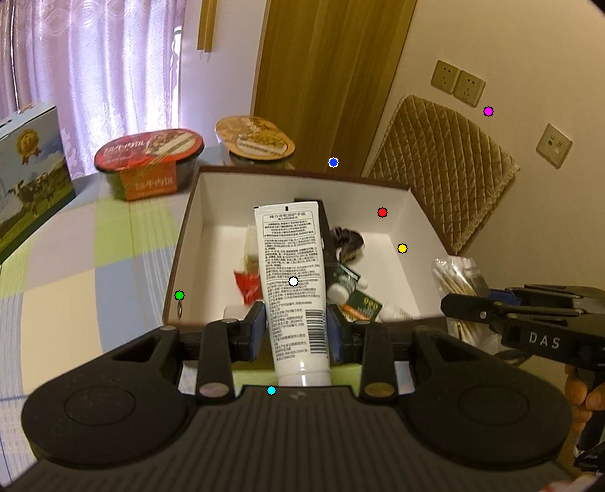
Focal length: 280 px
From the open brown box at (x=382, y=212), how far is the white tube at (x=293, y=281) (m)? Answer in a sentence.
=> The real-world distance between the open brown box at (x=382, y=212) and the white tube at (x=293, y=281) is approximately 0.349 m.
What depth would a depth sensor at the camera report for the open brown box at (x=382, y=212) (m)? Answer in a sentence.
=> The range from the camera to the open brown box at (x=382, y=212) is 0.466 m.
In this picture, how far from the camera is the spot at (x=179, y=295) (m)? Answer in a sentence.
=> Along the camera's viewing axis, the spot at (x=179, y=295) is 0.260 m out.
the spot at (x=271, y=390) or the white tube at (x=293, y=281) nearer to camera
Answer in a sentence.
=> Of the spot at (x=271, y=390) and the white tube at (x=293, y=281), the lower depth value goes to the spot at (x=271, y=390).
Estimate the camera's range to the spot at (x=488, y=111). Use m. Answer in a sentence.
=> From the look of it, the spot at (x=488, y=111) is 0.579 m from the camera.
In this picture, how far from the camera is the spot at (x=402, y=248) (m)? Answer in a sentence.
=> The image puts the spot at (x=402, y=248) at a depth of 0.460 m.
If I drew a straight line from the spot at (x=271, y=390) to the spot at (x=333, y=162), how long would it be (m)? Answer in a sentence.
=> The spot at (x=271, y=390) and the spot at (x=333, y=162) are 0.927 m apart.
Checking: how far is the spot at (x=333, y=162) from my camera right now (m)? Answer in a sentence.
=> The camera sees the spot at (x=333, y=162) at a depth of 0.927 m.
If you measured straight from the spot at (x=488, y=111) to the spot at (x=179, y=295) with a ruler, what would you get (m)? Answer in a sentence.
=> Going straight from the spot at (x=488, y=111) to the spot at (x=179, y=295) covers 0.820 m.
